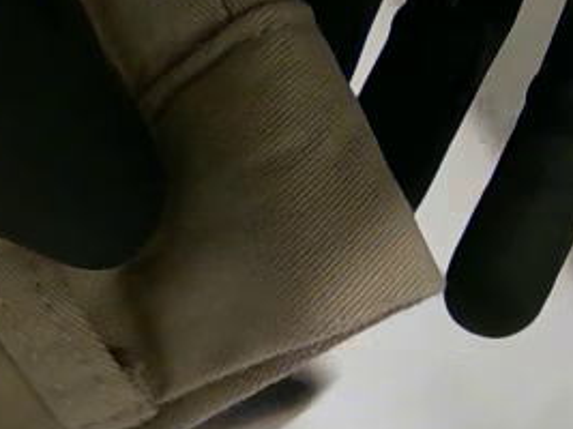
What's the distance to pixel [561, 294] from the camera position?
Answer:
63.6cm.
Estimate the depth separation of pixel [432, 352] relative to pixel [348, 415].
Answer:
8.4cm.
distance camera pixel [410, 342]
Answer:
41.3cm.
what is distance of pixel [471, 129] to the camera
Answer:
70.1cm.
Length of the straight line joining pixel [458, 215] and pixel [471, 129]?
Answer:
15.6cm.
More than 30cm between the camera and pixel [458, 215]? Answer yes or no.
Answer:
Yes.
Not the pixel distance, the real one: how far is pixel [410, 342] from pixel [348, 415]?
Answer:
8.4cm.
